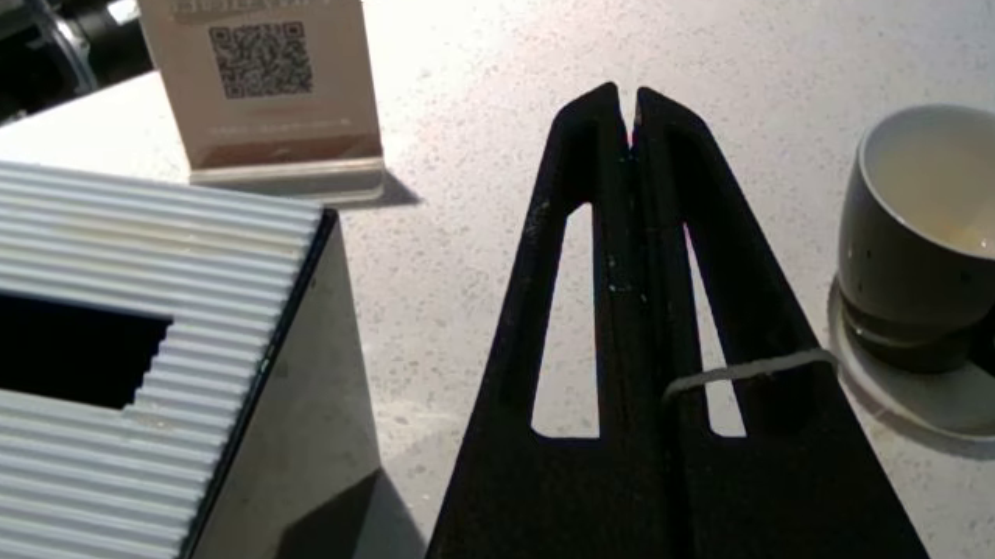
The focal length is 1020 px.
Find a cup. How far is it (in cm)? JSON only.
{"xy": [964, 200], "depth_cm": 42.6}
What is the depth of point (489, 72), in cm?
60.6
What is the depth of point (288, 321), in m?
0.287
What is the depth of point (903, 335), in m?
0.432
